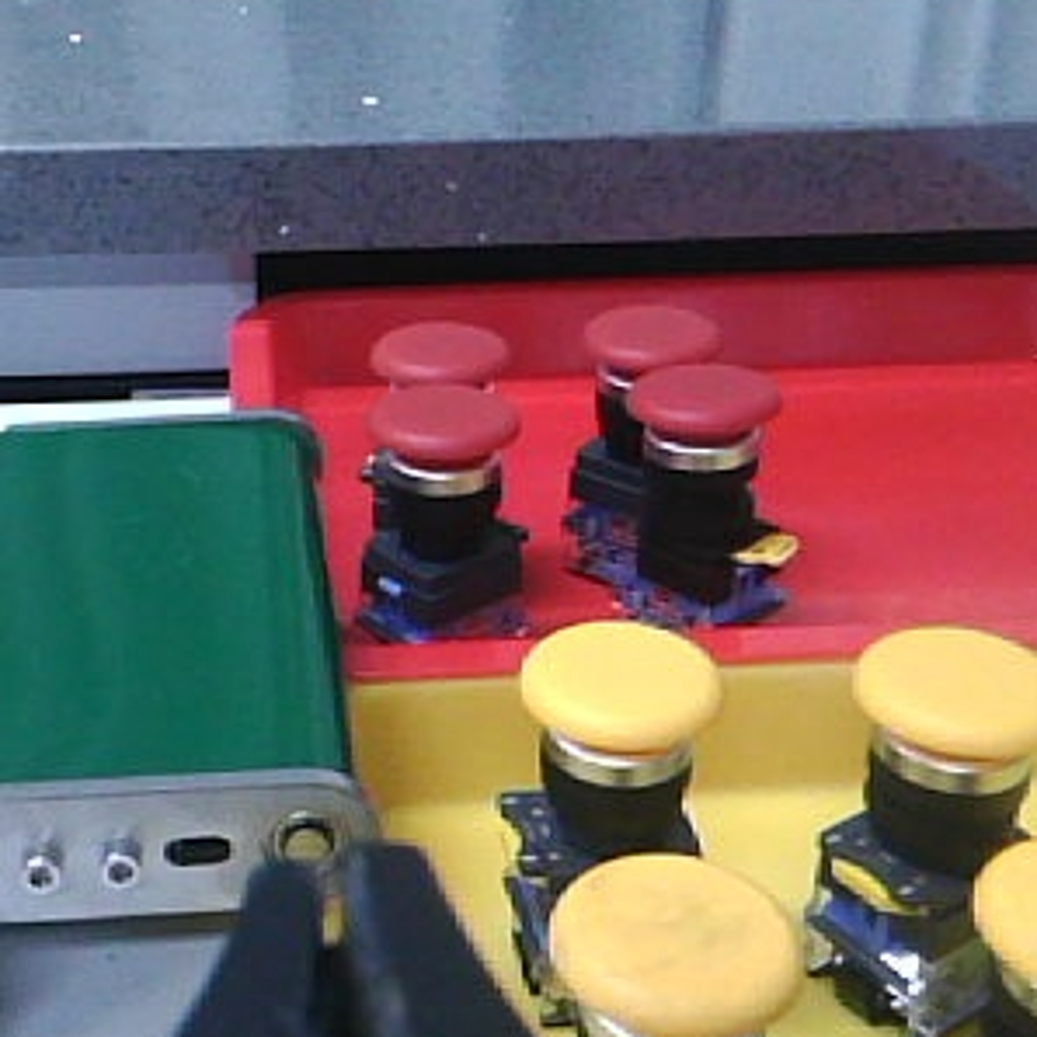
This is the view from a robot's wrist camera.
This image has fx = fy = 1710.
Q1. Quick check: how far is the red button seen at (422, 422) from the yellow cap seen at (617, 683)? (Unit: cm)
A1. 11.7 cm

Q2. Compared to 2.2 cm, is the yellow cap seen at (617, 683) wider? Return a boolean.
A2. True

Q3. Which one is closer up, the red button seen at (422, 422) or the red tray?
A3. The red button

Q4. I'd like the distance from the camera to the yellow cap seen at (617, 683). (Unit: cm)
A4. 31.7 cm

